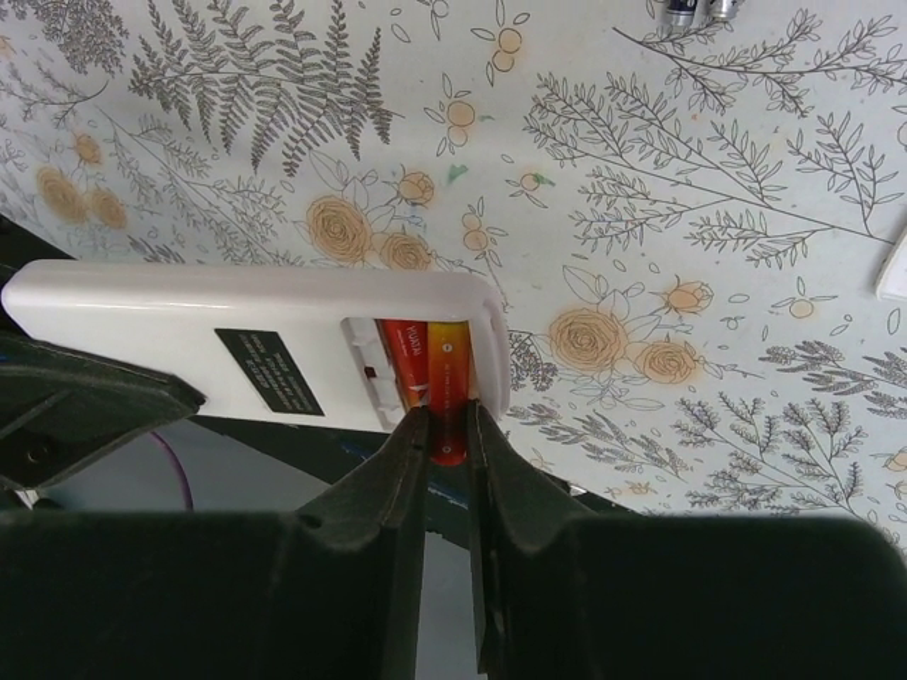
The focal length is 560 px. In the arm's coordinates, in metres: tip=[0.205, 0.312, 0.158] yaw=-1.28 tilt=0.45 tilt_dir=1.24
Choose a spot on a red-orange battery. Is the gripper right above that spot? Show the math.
Red-orange battery: pixel (448, 339)
Where the gripper would land: (564, 220)
Error right in the image ~ 0.003 m
Error up in the image ~ 0.030 m (measured parallel to the ground, though from here the point appears below the landing spot)
Image right, in the arm's axes = (cos(yaw), sin(yaw)) = (cos(-1.28), sin(-1.28)) = (0.287, -0.958)
Image up, in the arm's axes = (-sin(yaw), cos(yaw)) = (0.958, 0.287)
Move = error right * image right + error up * image up = 0.003 * (0.287, -0.958) + 0.030 * (0.958, 0.287) = (0.030, 0.006) m
Goal = tip + move = (0.205, 0.312) + (0.030, 0.006) = (0.235, 0.318) m
Distance to move = sqrt(0.030**2 + 0.006**2) = 0.031 m
Lined up (within 0.02 m)? 0.031 >= 0.02, so no
